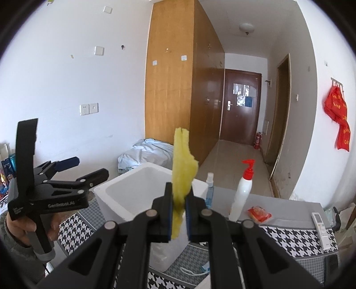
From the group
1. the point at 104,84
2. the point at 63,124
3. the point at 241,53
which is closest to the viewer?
the point at 63,124

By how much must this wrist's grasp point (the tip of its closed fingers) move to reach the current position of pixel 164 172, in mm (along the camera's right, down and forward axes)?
(-34, 14, 196)

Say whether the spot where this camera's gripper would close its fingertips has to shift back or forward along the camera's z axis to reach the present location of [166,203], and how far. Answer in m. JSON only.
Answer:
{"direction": "back", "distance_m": 0.040}

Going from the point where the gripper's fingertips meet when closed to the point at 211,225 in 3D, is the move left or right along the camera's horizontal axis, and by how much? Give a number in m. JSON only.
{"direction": "right", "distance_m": 0.018}

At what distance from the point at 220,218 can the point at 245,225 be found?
0.055ft

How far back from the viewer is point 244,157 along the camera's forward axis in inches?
105.12

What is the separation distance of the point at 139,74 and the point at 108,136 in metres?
0.78

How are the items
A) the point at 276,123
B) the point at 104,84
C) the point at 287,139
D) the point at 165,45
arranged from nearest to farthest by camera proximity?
1. the point at 104,84
2. the point at 165,45
3. the point at 287,139
4. the point at 276,123

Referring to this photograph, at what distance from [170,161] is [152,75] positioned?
1.00 m

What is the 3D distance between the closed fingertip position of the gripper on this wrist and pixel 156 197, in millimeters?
255

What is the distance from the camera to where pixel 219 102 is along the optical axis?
3007 mm

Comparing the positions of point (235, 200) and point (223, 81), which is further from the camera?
point (223, 81)

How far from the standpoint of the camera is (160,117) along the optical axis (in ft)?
5.03

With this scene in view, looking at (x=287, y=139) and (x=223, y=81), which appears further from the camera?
(x=223, y=81)

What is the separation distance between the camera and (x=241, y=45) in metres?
2.20

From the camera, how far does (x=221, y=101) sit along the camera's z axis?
3.22m

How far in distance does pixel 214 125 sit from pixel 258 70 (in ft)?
6.89

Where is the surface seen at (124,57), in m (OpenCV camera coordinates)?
(-0.547, -0.950, 1.055)

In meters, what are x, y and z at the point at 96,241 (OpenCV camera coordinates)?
(-0.044, 0.048, 0.051)

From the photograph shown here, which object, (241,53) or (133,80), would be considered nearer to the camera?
(133,80)

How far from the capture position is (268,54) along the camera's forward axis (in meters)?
2.12

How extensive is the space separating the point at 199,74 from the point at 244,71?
245.4 centimetres

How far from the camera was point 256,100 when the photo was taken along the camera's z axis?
3.01 m

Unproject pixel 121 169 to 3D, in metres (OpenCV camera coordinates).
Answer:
(-0.571, 0.178, 1.274)

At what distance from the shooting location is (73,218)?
0.992 feet

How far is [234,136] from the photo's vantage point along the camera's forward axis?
11.804 ft

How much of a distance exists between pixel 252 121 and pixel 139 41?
10.740ft
